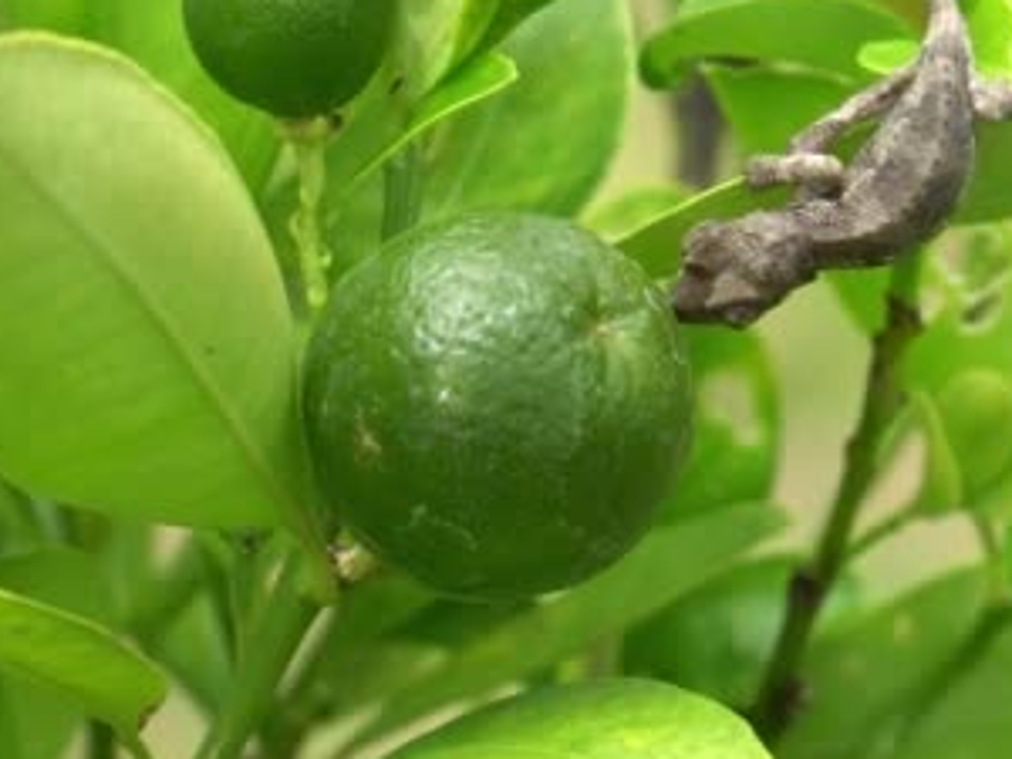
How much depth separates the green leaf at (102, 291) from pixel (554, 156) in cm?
9 centimeters
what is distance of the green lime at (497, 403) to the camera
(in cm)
40 centimeters
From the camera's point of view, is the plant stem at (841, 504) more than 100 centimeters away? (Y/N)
N
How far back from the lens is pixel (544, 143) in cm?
47 centimeters
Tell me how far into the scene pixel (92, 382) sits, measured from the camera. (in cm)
39 centimeters
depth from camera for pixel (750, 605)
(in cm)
54 centimeters
